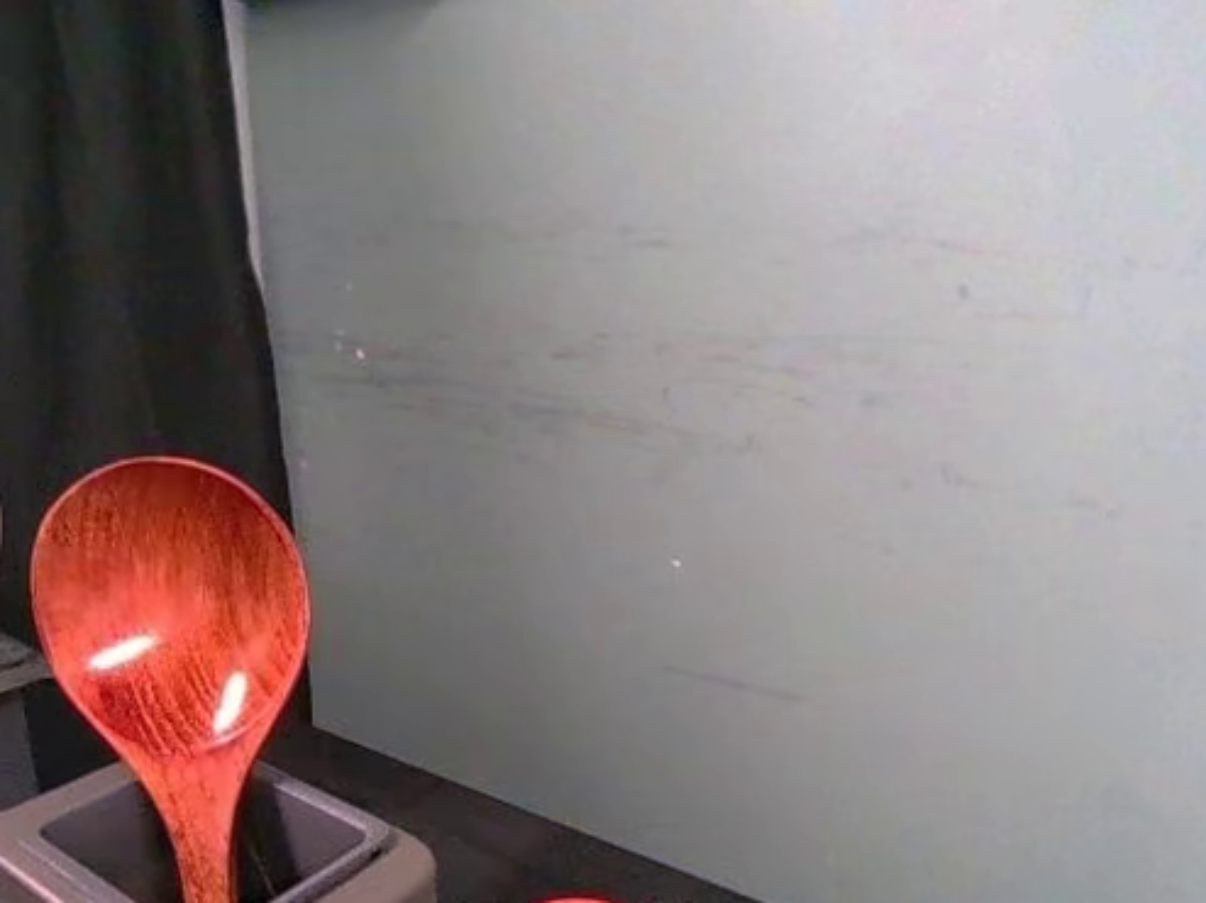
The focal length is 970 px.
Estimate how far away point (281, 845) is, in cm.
22.3
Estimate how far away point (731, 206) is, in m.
0.642
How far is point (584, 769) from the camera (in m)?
0.856
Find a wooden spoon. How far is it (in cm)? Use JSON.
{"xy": [169, 584], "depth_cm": 22.4}
